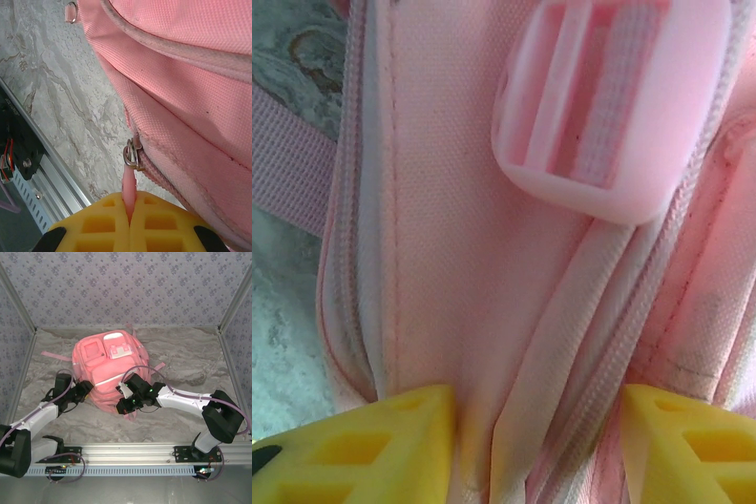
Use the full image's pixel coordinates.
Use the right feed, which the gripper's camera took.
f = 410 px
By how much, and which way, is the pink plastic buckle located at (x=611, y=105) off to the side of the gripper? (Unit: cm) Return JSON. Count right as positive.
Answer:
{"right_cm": 1.2}
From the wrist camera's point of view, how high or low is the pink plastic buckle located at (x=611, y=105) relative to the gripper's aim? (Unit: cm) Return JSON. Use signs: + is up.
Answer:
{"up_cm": 6.4}
